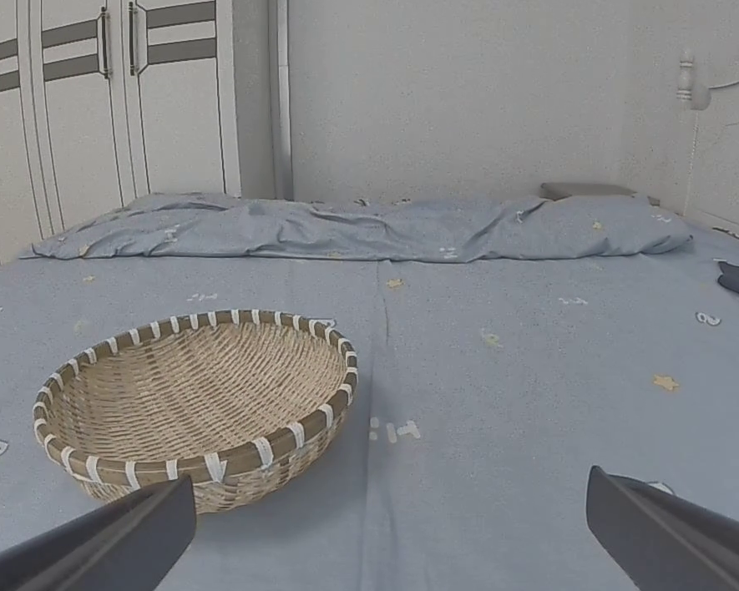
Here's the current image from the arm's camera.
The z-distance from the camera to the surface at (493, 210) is 3.2 ft.
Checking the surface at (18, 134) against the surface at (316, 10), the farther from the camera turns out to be the surface at (316, 10).
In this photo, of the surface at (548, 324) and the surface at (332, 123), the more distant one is the surface at (332, 123).
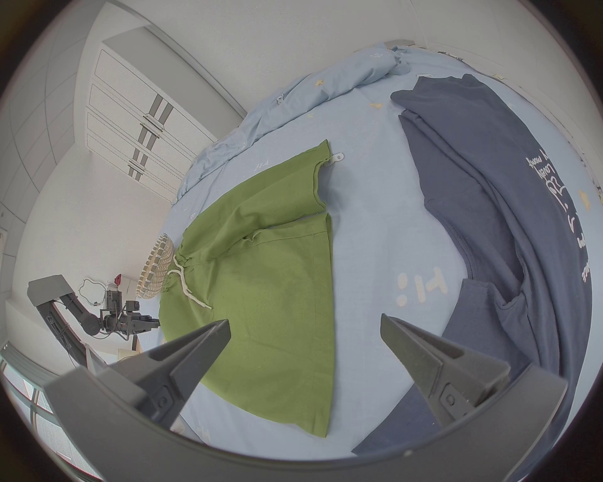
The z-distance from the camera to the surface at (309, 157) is 1.0 ft.
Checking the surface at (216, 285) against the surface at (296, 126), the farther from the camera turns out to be the surface at (296, 126).
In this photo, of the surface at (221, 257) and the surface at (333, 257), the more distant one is the surface at (221, 257).
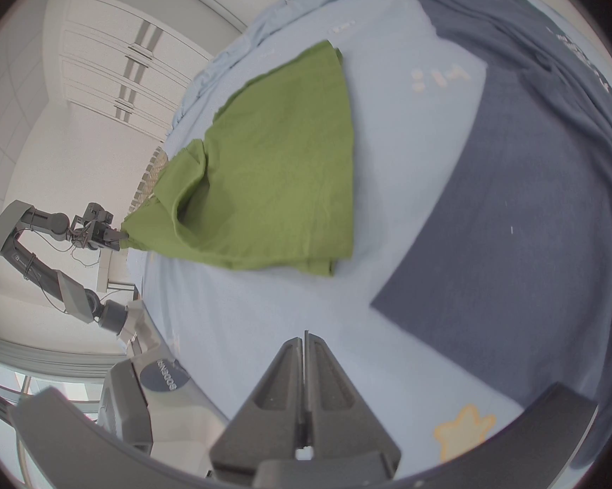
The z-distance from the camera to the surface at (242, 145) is 0.6 ft.
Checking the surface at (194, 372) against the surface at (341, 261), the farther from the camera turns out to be the surface at (194, 372).
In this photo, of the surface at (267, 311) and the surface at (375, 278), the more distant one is the surface at (267, 311).
